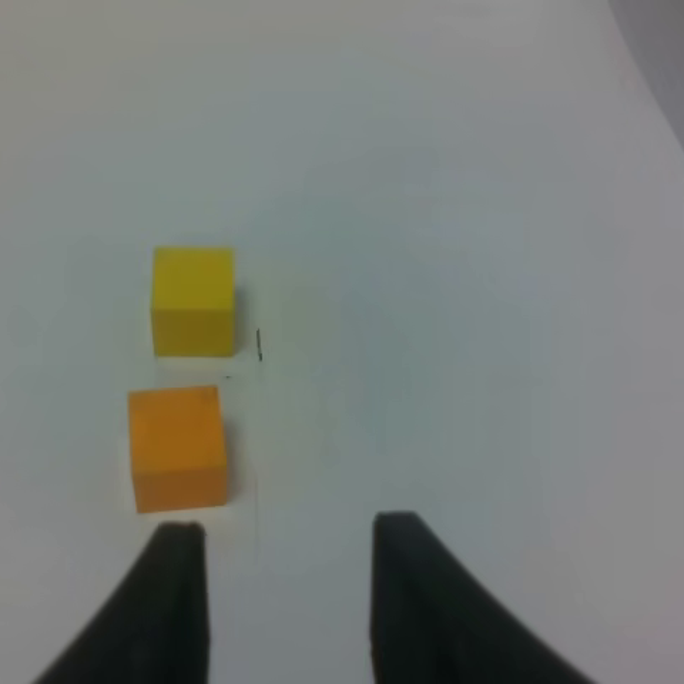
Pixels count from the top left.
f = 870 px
Starting a slow downward pan at the top of the picture, which would a viewer see before the other: the orange block at column 175, row 446 or the yellow block at column 194, row 299?
Answer:
the yellow block
Sweeping a ruler's edge top-to-bottom across the picture, which object does it meet first, the yellow block at column 194, row 299 or the orange block at column 175, row 446?
Answer:
the yellow block
Hit the yellow block at column 194, row 299 sideways toward the nearest side edge of the frame. Which way is that, left or right?
Answer:
left
